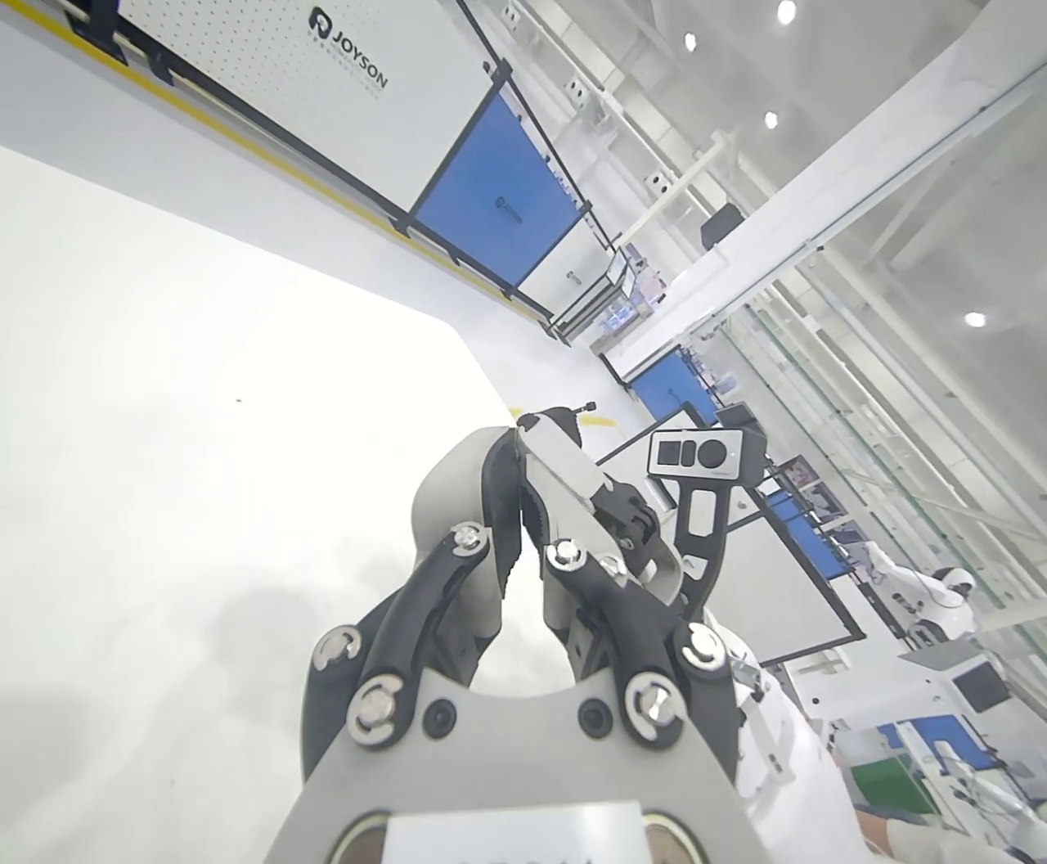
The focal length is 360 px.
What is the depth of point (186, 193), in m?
1.240
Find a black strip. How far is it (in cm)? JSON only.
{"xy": [503, 70], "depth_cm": 181.6}
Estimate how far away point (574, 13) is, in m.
3.898
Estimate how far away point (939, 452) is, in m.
3.648
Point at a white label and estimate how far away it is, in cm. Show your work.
Location: (579, 832)
Opposite edges: (387, 832), (644, 832)
Span in the image = 644 - 387 = 257 px
Physical span ≈ 3.2 cm
Distance = focal length * physical span / span in the image = 360 * 3.2 / 257 = 4.5 cm
